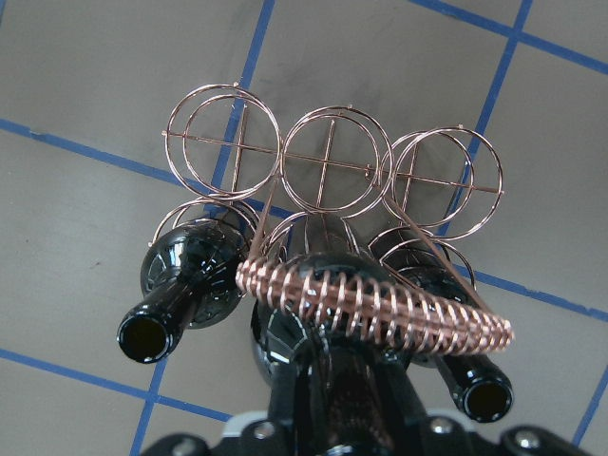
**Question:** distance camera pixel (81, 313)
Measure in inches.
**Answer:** 18.2

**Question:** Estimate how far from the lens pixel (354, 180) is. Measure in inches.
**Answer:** 17.5

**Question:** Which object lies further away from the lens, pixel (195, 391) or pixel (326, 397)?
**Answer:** pixel (195, 391)

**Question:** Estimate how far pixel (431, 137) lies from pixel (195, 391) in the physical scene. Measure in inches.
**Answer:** 14.5

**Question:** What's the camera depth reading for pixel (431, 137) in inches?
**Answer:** 17.3

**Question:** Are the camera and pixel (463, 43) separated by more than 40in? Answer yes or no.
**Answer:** no

